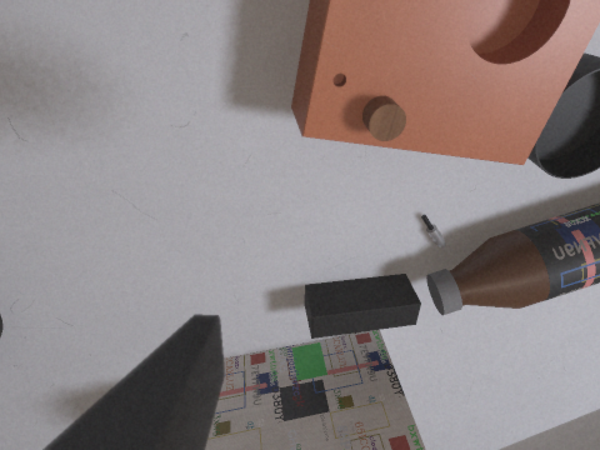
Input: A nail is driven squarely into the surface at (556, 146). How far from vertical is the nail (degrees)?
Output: 0 deg
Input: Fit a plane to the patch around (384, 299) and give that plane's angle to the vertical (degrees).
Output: 0 deg
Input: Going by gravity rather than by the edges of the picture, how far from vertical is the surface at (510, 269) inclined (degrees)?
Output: 34 deg
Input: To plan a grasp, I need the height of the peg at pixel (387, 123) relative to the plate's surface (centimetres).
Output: 1 centimeter
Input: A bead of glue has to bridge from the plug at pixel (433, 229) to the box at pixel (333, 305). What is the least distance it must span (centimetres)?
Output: 3 centimeters
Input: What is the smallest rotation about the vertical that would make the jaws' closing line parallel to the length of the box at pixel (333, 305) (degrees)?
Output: 0 deg
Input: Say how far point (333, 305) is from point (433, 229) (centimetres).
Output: 9 centimeters
